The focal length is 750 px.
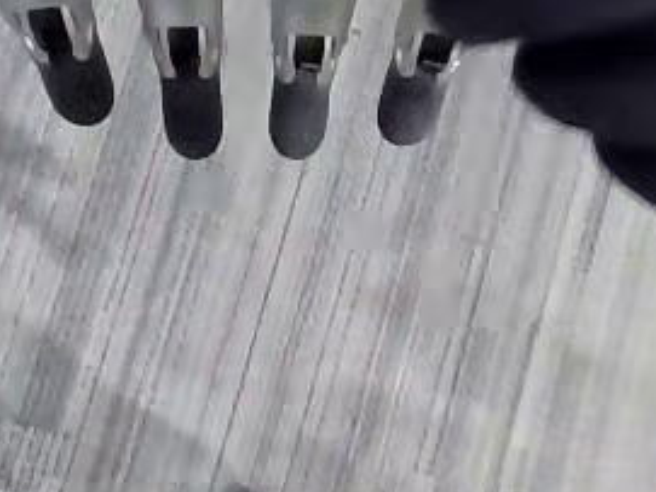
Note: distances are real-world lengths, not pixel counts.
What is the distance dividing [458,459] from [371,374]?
0.108 meters

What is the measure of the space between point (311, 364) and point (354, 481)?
104 millimetres

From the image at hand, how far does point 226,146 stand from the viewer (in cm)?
61.6

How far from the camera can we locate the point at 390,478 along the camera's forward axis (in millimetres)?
624

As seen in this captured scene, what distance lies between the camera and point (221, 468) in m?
0.581

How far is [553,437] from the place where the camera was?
26.83 inches

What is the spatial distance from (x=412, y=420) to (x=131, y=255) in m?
0.271

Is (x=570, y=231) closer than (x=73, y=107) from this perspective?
No

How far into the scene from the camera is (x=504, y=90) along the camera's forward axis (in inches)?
27.75

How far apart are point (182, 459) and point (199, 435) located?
23 millimetres

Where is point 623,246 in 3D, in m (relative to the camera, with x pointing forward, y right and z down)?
(0.732, 0.267, 0.004)

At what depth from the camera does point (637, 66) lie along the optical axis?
0.293ft

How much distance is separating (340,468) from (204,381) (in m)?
0.135

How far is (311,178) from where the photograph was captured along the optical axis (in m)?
0.635

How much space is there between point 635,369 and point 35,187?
55.0 cm

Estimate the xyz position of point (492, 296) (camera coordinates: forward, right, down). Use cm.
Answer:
(67.7, 14.2, 4.7)

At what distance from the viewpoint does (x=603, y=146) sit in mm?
101

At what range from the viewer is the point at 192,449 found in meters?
0.576

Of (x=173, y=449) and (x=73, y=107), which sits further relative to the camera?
(x=173, y=449)

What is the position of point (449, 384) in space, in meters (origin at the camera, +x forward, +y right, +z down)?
(0.653, 0.103, 0.120)
